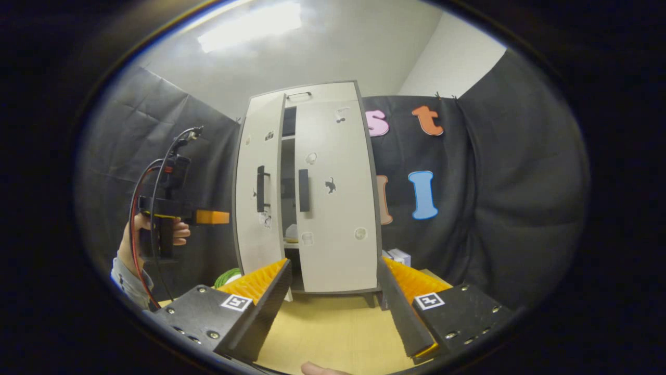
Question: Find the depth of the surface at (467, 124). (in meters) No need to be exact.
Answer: 0.83 meters

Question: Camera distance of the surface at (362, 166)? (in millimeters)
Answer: 532 millimeters

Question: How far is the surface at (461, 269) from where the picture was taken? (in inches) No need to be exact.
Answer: 31 inches

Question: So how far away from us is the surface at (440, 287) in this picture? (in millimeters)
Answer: 78 millimeters

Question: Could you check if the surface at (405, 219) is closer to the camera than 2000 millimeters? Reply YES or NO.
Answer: YES

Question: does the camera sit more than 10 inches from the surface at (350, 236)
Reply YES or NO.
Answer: YES

